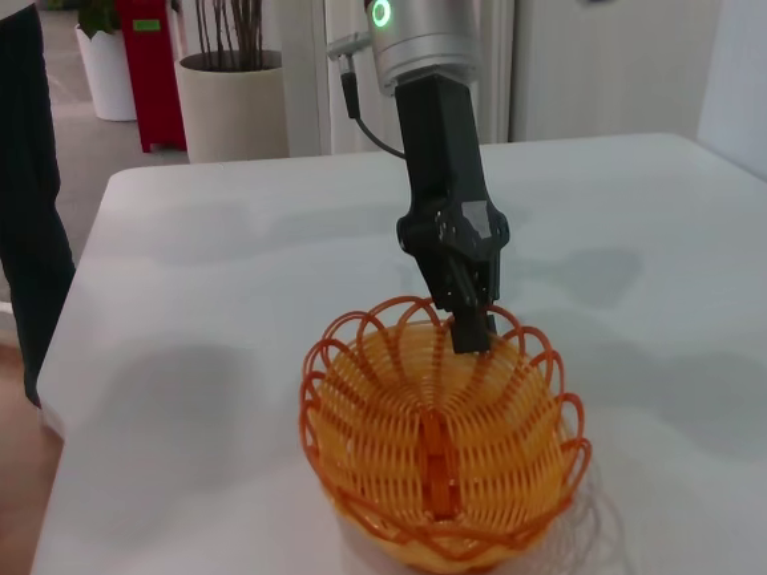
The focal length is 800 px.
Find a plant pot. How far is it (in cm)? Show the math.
Location: (105, 59)
Opposite edges: (99, 32), (119, 119)
Span in pixels = √((119 - 99)² + (119 - 32)²) = 89 px
Actual span ≈ 29.7 cm
Distance = focal length × actual span / span in pixels = 800 × 29.7 / 89 = 267.0 cm
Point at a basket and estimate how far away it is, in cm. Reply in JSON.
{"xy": [448, 452], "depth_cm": 37.8}
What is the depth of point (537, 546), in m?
0.33
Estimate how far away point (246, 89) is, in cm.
209.0
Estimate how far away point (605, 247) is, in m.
0.60
